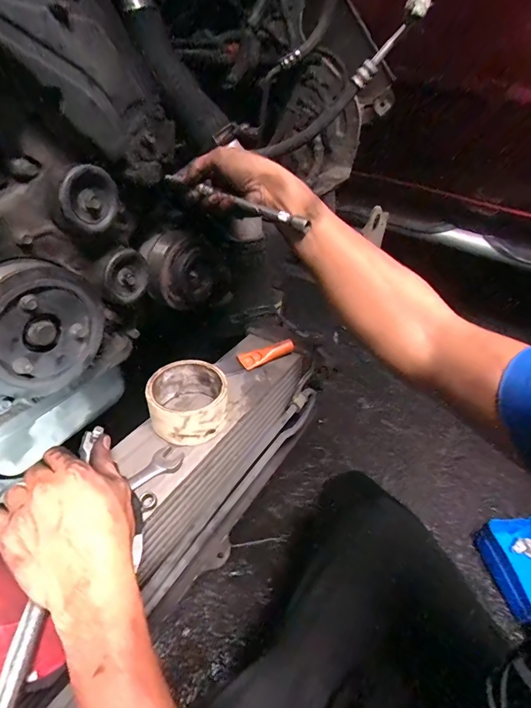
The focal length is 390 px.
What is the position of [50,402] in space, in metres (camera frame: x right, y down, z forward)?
(-0.275, 0.062, 0.498)

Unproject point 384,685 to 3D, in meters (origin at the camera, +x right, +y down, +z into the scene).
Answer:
(0.227, 0.634, 0.745)

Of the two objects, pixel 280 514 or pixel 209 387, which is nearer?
pixel 209 387

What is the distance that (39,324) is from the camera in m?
0.44

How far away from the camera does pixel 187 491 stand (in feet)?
1.37

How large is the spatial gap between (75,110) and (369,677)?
1019 millimetres

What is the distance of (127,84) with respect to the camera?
423mm

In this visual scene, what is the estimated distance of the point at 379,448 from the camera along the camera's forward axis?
1195 millimetres

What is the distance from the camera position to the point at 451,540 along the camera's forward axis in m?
0.96

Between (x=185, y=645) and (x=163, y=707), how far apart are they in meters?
0.57

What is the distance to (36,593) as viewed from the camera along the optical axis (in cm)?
28.8

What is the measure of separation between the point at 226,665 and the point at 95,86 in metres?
0.92

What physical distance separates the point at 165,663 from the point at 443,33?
1.05 metres

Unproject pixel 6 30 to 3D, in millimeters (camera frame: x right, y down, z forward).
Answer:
(-217, -270, 327)

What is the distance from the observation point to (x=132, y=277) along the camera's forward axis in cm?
52.7

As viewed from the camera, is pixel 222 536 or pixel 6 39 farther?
pixel 222 536

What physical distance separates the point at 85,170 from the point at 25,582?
15.37 inches

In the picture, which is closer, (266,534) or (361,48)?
(361,48)

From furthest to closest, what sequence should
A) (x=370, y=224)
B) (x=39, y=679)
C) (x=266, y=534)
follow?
1. (x=266, y=534)
2. (x=370, y=224)
3. (x=39, y=679)

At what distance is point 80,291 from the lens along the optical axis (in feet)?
1.51

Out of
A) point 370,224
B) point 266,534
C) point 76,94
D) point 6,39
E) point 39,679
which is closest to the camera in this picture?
point 39,679

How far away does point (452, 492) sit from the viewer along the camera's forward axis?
1121 mm

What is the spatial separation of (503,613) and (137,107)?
1.11m
